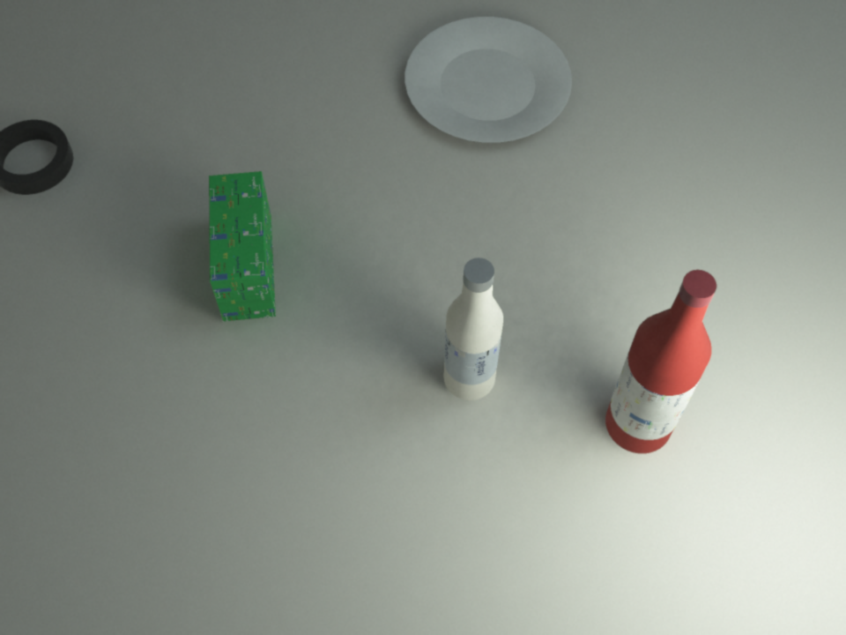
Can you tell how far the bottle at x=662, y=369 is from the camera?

approx. 39.7 in

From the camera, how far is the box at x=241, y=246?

approx. 47.2 in

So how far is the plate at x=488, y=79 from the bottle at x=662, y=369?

approx. 23.3 in

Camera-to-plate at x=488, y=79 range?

approx. 56.9 in

